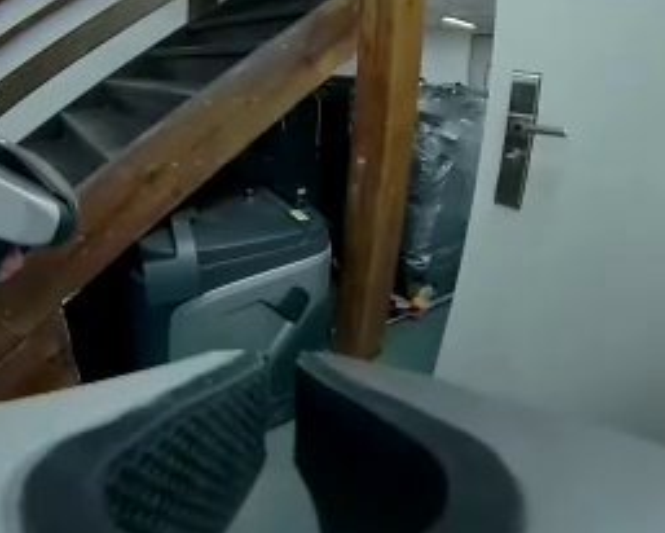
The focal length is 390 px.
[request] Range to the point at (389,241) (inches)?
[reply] 54 in
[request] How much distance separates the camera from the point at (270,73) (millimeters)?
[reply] 928 mm
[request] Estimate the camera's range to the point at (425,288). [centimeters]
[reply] 193 cm
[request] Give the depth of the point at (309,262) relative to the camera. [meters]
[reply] 1.05 m
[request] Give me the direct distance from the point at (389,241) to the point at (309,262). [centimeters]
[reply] 42 cm
